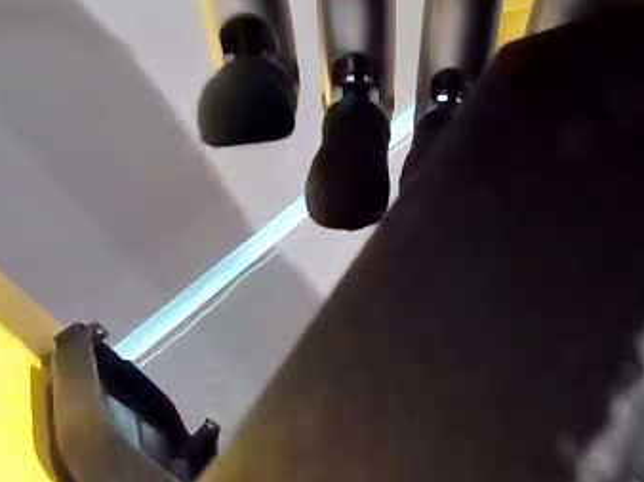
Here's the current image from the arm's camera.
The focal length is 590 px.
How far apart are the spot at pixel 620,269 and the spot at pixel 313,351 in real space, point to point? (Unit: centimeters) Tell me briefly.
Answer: The distance from the spot at pixel 620,269 to the spot at pixel 313,351 is 3.2 cm.
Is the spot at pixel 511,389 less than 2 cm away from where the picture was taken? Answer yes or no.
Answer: No
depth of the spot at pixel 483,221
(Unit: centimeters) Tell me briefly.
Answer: From the lens, the spot at pixel 483,221 is about 6.4 cm away.
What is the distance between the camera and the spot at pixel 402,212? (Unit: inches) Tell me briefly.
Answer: From the lens, the spot at pixel 402,212 is about 2.8 in away.
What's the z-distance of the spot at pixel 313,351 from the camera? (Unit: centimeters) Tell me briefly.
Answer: The range from the camera to the spot at pixel 313,351 is 6.4 cm.
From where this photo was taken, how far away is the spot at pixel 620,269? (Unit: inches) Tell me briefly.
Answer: In camera coordinates, the spot at pixel 620,269 has a depth of 2.1 in.
